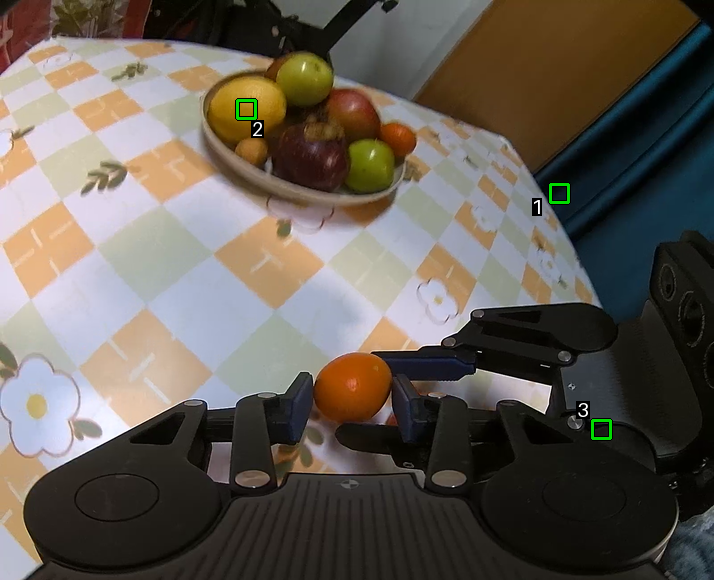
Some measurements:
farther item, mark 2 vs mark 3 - Mark 2
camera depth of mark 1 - 648 mm
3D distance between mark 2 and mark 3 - 283 mm
